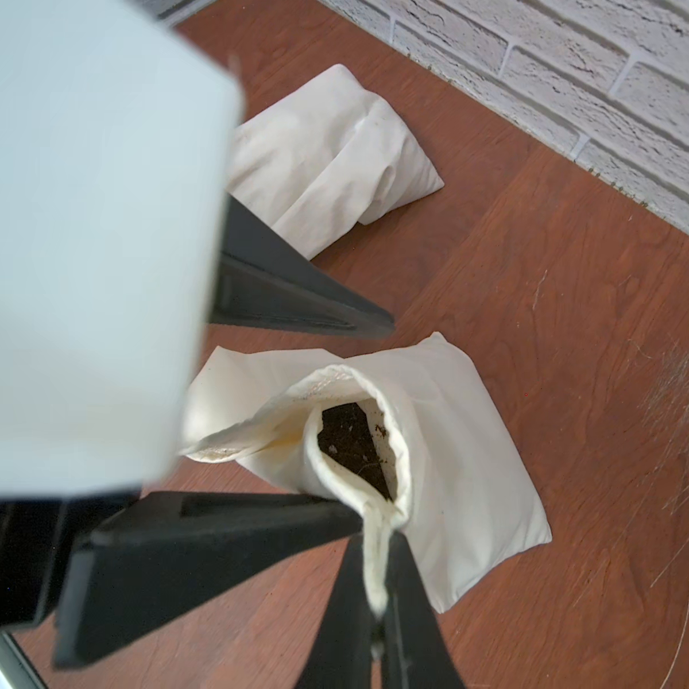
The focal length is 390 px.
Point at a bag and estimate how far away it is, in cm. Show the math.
Pixel: (328, 163)
Opposite edges: (280, 100), (358, 222)
Apparent size = √((358 − 280)² + (222 − 100)²) = 145 px
Physical size ≈ 14.5 cm
Depth = focal length × physical size ÷ apparent size = 390 × 14.5 ÷ 145 = 39.0 cm
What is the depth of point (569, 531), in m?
0.345
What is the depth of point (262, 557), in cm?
9.6
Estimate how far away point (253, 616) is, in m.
0.311
